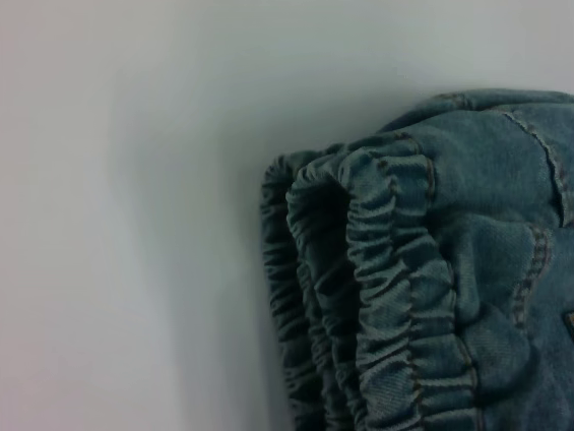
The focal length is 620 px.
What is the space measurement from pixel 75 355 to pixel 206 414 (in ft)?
0.14

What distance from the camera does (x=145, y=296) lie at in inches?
7.66

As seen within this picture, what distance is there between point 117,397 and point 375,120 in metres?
0.16

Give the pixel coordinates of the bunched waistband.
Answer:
(400, 312)

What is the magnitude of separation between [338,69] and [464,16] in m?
0.10

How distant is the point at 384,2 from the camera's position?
0.990 ft

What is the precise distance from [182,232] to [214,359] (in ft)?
0.14

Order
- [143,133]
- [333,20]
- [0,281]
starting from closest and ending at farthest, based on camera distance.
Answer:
[0,281], [143,133], [333,20]

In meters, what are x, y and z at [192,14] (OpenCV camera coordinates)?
(-0.036, -0.077, 0.240)

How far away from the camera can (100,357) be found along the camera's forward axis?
18.2 cm

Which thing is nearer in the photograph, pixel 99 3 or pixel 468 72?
pixel 99 3

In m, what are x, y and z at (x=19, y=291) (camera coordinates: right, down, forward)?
(-0.076, 0.022, 0.176)

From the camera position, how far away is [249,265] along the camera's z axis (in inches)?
8.49

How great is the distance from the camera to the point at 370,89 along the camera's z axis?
0.911 ft

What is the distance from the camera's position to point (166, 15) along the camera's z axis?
9.17 inches

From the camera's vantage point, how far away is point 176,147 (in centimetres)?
21.7

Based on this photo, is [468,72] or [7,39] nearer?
[7,39]

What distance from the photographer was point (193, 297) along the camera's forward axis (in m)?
0.20
